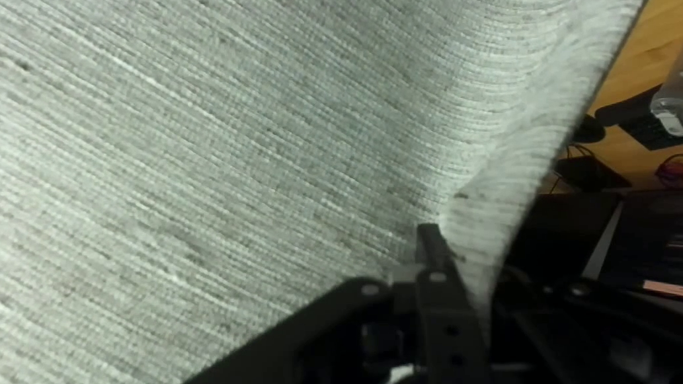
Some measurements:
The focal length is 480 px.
Q1. how far is pixel (635, 84) from pixel (628, 288) in real life
A1. 57 cm

Q2. Please determine whether pixel (662, 67) is closer to the camera than pixel (564, 193).
A2. yes

Q3. in the picture how much farther away pixel (539, 229) is than pixel (628, 288)
A3. 54 cm

Q4. Is it pixel (660, 2) or pixel (623, 116) that's closer to the camera?
A4. pixel (660, 2)

Q5. I need the actual distance from pixel (660, 2) to pixel (662, 67), not the on-screen one.
A5. 22 cm

Q6. How far is pixel (635, 84) from me, looking through this camera?
A6. 129 cm

